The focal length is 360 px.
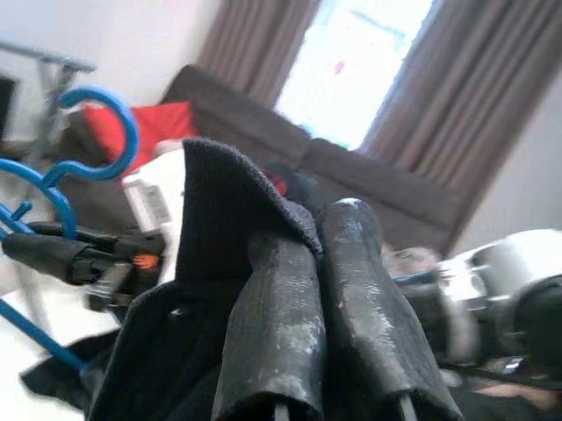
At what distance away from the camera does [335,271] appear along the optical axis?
64mm

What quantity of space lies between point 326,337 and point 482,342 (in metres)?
0.21

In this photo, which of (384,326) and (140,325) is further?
(140,325)

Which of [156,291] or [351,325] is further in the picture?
[156,291]

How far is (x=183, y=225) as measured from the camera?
0.10m

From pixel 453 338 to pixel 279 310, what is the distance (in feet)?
0.70

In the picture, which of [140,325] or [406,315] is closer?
[406,315]

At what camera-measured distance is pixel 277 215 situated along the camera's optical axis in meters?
0.08

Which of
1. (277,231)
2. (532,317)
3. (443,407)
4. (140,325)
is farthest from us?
(532,317)

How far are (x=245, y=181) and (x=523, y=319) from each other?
0.21 m

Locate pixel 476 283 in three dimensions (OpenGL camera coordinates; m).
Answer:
(0.127, -0.049, -0.235)

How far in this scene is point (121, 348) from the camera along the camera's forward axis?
0.11 m

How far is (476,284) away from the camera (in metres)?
0.23

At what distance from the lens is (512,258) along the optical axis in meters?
0.23

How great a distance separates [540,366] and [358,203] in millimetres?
192

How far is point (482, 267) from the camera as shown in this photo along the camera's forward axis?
0.790 feet

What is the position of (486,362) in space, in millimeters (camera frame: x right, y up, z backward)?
(130, -99, -227)

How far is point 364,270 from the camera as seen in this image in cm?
6.3

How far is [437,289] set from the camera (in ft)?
0.79

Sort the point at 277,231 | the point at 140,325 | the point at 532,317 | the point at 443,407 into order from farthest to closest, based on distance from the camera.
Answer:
the point at 532,317 > the point at 140,325 > the point at 277,231 > the point at 443,407

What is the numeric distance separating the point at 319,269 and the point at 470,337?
0.662ft

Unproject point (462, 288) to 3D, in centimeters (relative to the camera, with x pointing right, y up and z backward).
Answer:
(11.7, -5.3, -23.4)
